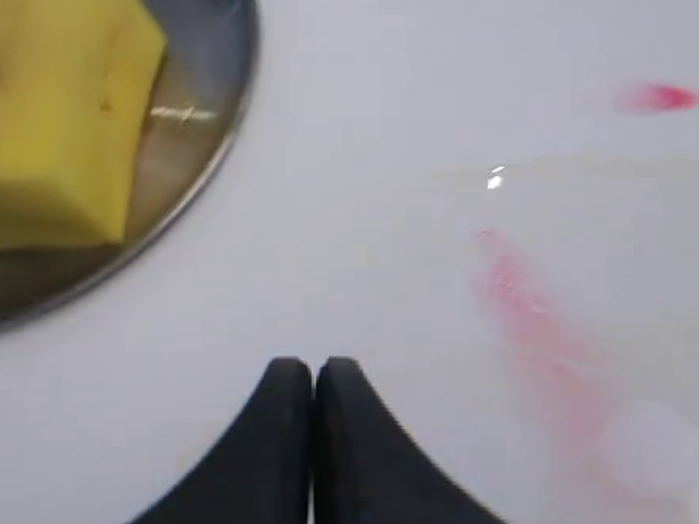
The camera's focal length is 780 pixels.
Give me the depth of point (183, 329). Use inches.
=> Approximately 12.7 inches.
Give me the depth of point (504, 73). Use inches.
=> Approximately 13.6 inches.
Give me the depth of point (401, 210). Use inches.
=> Approximately 12.9 inches.
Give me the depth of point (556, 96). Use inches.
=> Approximately 13.2 inches.
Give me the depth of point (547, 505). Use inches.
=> Approximately 10.5 inches.
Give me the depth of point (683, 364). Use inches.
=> Approximately 11.0 inches.
